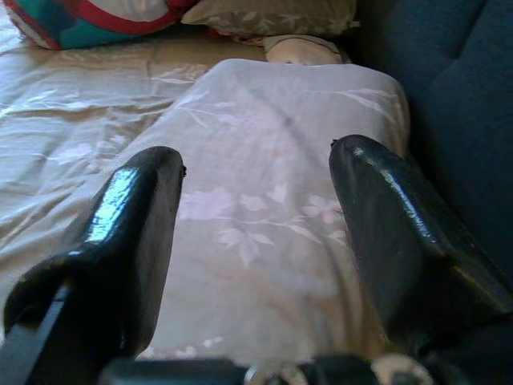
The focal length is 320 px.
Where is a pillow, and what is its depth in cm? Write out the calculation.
Pixel: (59, 24)
Opposite edges: (16, 24), (170, 24)
Size in pixels = 170 − 16 = 154 px
True size ≈ 38.3 cm
Distance = focal length × true size ÷ size in pixels = 320 × 38.3 ÷ 154 = 79.6 cm
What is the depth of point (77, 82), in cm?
75.9
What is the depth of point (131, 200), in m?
0.064
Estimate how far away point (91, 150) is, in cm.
59.7
